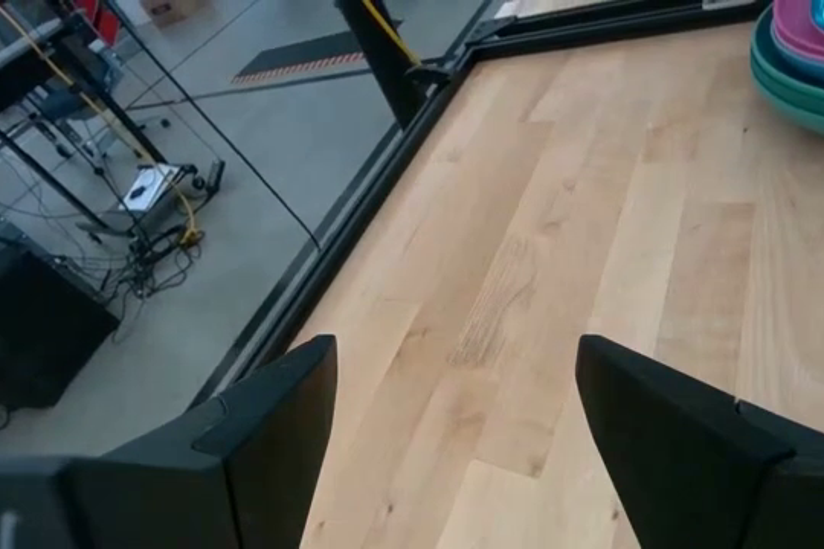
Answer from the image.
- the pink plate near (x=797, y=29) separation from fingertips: 17 inches
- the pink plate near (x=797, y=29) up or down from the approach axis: up
